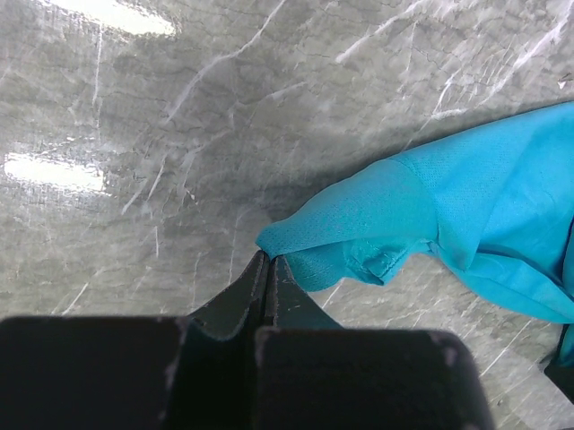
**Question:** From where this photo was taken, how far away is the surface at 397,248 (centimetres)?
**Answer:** Roughly 22.3 cm.

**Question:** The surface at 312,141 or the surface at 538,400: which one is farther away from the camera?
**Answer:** The surface at 538,400.

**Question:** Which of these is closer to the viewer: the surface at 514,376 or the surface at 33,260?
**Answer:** The surface at 33,260.

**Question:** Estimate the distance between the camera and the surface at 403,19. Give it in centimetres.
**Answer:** Roughly 20.7 cm.

